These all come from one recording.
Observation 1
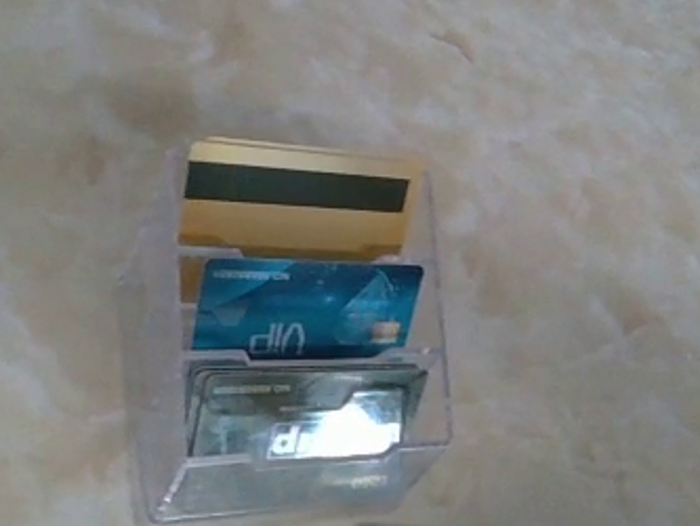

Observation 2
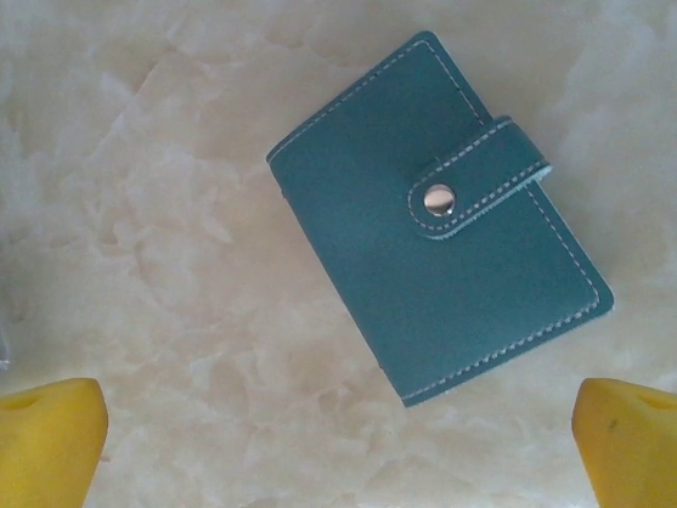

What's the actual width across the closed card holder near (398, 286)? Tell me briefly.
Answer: About 8.0cm.
